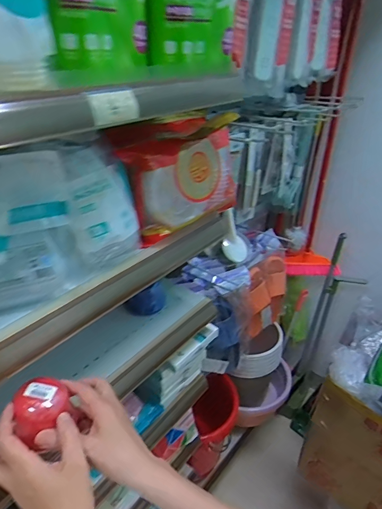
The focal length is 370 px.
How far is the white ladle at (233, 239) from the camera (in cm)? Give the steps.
Opposite edges: (224, 212), (243, 262)
True size ≈ 11.5 cm
Size in pixels = sqrt((243 - 224)^2 + (262 - 212)^2) = 53 px
Distance from the camera = focal length * true size / size in pixels = 370 * 11.5 / 53 = 80.3 cm
